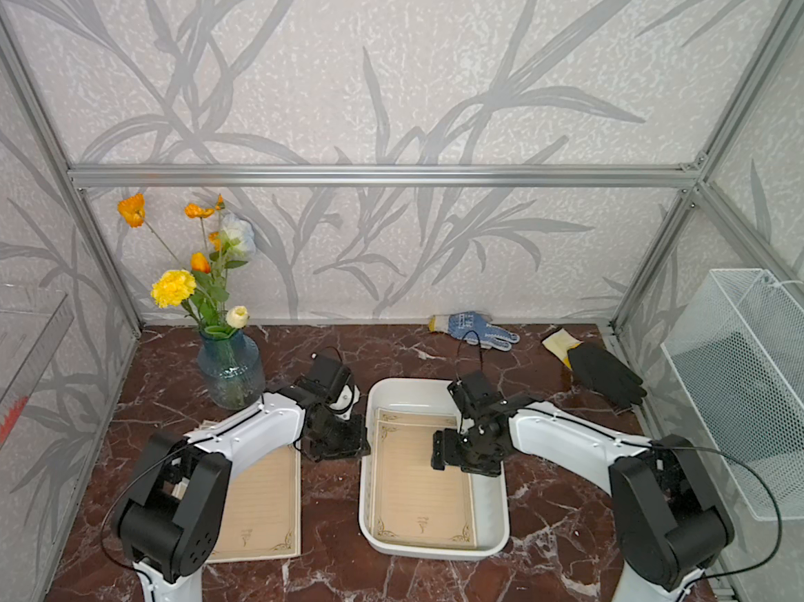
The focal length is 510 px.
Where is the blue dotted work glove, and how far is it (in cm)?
(465, 326), 120.3 cm
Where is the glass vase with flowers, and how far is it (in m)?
(233, 372), 0.998 m
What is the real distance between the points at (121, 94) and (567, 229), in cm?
89.3
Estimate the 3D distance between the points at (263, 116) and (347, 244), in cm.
31.0
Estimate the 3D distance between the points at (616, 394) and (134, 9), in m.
1.130
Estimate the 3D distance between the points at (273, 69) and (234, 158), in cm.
17.6
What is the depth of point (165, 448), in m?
0.518
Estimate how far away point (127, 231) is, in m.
1.077
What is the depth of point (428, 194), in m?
1.019
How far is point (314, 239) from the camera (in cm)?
109.8
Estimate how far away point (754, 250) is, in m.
0.824
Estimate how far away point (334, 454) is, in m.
0.846
